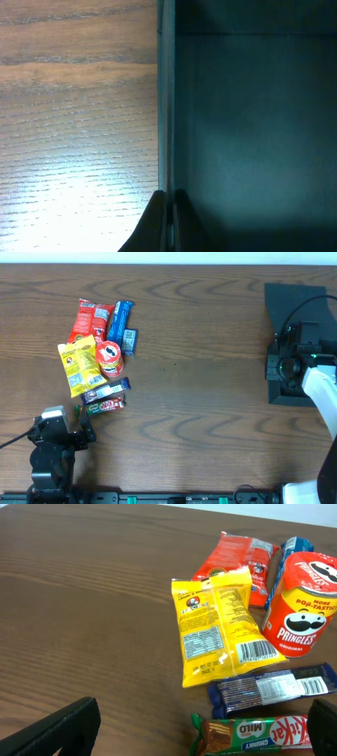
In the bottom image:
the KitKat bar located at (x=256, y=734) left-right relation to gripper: right
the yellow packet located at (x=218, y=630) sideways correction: right by 0.02 m
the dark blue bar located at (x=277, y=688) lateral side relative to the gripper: right
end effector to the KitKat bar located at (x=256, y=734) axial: 0.06 m
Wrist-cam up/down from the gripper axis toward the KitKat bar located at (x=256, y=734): down
